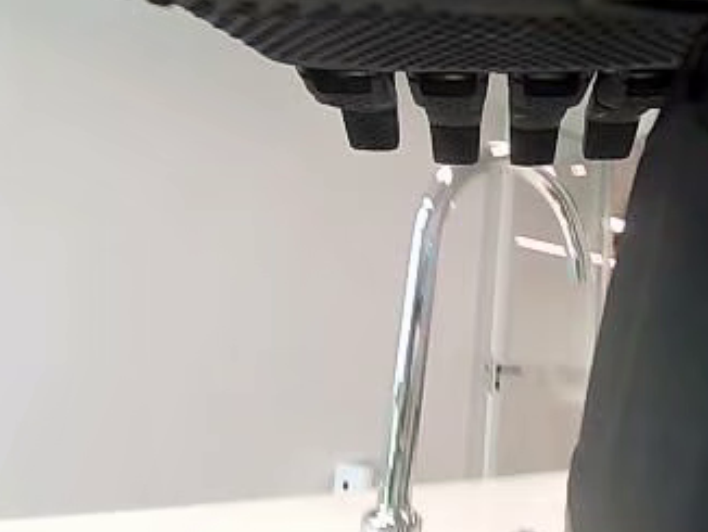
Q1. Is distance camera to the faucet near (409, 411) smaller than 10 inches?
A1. no

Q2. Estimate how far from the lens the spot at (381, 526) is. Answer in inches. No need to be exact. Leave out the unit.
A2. 15

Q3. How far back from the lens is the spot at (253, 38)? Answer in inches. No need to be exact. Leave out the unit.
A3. 3

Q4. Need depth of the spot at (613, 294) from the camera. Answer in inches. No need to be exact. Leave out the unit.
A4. 3

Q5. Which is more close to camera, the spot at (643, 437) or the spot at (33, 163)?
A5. spot at (643, 437)

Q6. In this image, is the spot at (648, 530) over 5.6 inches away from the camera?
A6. no

